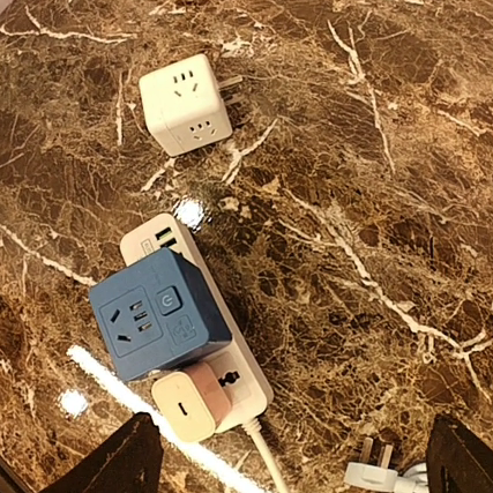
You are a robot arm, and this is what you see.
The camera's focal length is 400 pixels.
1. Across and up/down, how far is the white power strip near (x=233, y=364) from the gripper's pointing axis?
1.6 inches to the left / 3.8 inches down
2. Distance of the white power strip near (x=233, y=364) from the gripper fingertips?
approximately 6.5 inches
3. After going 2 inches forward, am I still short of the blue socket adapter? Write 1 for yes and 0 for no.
1
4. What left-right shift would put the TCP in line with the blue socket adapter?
2.8 inches to the left
